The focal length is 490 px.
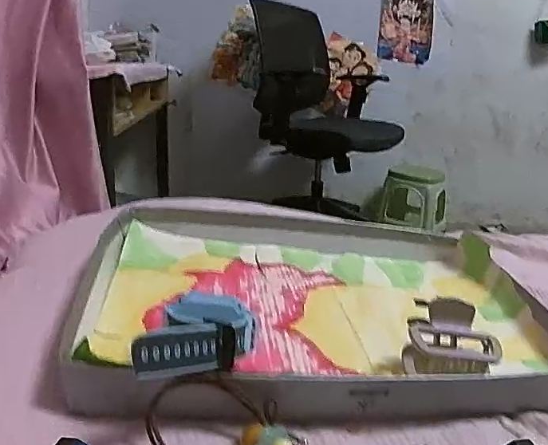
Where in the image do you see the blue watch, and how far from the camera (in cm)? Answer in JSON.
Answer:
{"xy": [197, 340], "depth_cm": 21.6}

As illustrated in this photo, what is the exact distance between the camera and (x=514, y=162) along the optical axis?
2.268m

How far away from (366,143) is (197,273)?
1349 millimetres

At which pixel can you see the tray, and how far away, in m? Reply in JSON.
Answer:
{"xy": [329, 392], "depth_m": 0.239}

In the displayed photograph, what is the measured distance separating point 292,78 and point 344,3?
2.185 ft

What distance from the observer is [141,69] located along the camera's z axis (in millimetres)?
1170

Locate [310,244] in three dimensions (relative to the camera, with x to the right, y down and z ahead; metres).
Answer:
(0.035, 0.021, 0.475)

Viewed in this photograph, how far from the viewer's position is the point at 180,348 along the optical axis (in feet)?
0.679

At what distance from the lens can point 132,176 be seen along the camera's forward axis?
2.127 metres

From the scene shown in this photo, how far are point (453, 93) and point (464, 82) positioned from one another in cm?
8.1

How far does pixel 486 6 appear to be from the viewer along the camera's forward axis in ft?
6.631

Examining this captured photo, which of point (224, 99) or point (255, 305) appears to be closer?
point (255, 305)

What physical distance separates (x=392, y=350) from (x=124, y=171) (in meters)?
1.973

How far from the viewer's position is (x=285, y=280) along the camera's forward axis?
405mm

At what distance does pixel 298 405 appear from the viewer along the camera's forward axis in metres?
0.240

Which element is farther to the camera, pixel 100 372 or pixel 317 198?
pixel 317 198

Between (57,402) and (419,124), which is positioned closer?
(57,402)

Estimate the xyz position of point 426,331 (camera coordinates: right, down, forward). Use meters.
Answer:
(0.097, 0.067, 0.295)

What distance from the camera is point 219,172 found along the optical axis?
218.0 cm
